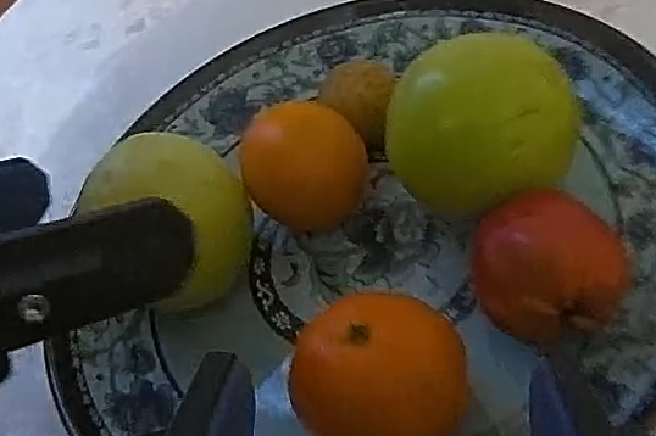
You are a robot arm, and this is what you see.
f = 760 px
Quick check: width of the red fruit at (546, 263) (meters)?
About 0.031 m.
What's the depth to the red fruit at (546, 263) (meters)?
About 0.142 m.
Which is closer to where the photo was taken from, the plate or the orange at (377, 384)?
The orange.
